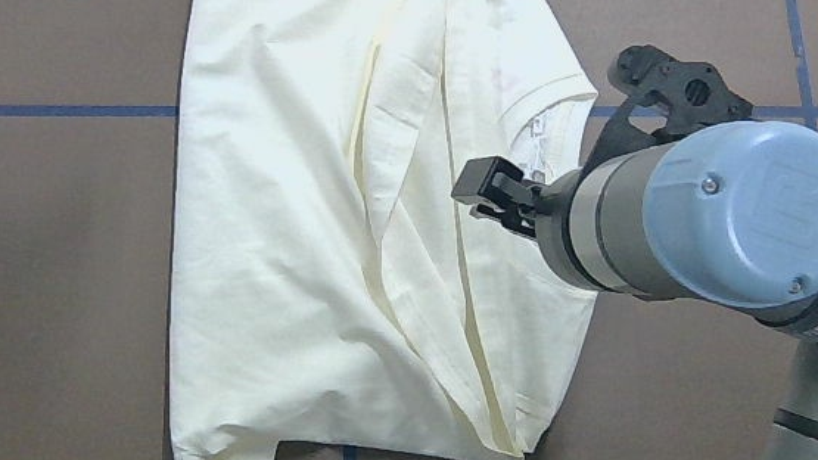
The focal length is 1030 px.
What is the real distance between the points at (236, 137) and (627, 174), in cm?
44.4
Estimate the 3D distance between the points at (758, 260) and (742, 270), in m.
0.007
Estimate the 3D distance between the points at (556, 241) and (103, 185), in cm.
44.6
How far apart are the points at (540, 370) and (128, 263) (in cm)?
34.5
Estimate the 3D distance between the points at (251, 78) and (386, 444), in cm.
33.5
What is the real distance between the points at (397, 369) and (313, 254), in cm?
11.3
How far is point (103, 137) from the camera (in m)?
0.890
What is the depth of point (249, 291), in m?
0.824
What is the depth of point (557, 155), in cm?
87.7
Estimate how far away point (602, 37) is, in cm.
93.0
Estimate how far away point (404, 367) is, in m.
0.789
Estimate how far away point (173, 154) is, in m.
0.884
